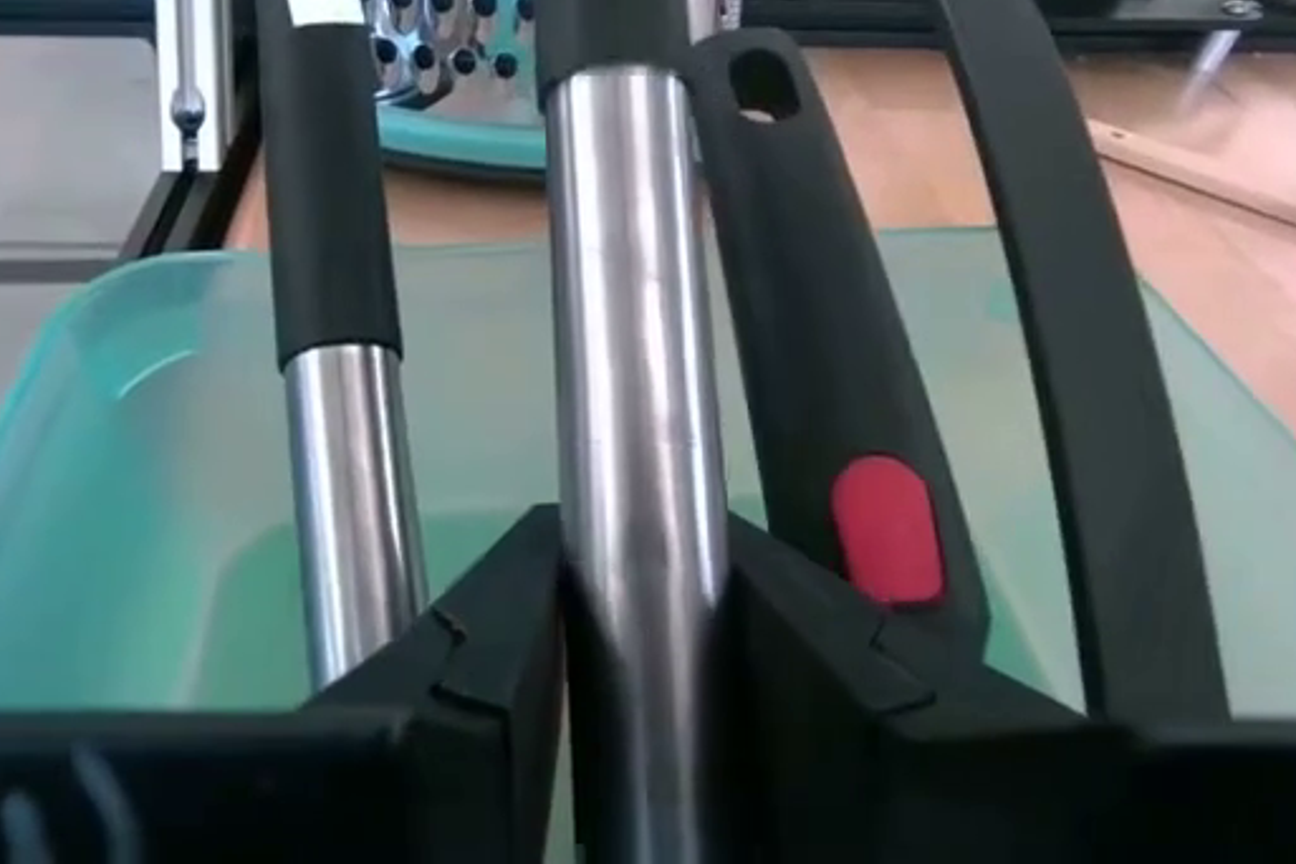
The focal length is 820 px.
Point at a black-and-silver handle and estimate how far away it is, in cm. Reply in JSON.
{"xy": [337, 334], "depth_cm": 11.6}
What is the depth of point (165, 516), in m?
0.172
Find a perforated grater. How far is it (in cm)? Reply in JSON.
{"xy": [453, 56], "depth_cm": 25.8}
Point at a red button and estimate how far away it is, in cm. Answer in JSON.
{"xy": [890, 531], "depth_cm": 10.4}
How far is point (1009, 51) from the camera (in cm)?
16.0
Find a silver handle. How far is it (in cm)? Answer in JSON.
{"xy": [640, 549], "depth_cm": 8.3}
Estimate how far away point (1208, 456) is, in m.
0.203
